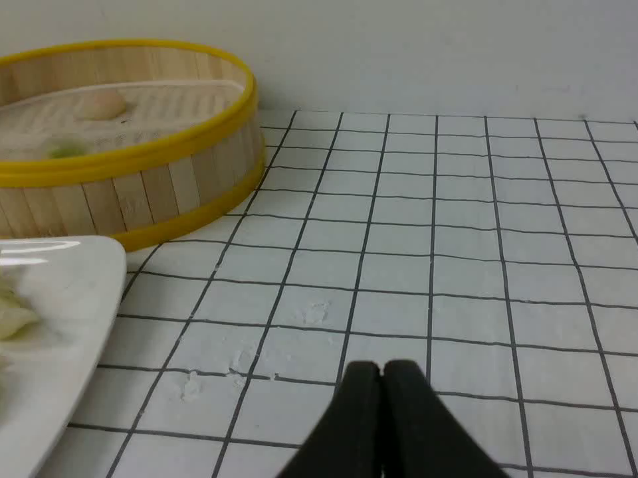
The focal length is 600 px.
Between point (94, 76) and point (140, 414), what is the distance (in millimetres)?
403

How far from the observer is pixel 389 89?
22.92 inches

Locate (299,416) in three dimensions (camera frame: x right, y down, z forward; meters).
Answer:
(-0.009, 0.086, 0.290)

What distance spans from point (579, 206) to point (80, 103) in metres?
0.442

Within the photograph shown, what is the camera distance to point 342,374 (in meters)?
0.311

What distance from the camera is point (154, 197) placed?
41.2 centimetres

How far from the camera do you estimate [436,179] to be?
47.8 cm

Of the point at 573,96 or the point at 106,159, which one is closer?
the point at 106,159

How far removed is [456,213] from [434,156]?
0.308ft

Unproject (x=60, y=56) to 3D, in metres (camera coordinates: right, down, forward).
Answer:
(-0.237, -0.168, 0.579)

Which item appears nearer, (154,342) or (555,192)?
(154,342)

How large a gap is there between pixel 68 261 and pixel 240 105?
0.158 meters

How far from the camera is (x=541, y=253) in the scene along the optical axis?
0.385 metres

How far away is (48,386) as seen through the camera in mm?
312

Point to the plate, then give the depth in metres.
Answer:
[78,318], 0.349 metres

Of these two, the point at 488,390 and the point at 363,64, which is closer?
the point at 488,390

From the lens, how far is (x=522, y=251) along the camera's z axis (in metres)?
0.389

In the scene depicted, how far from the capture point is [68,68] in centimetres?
58.6
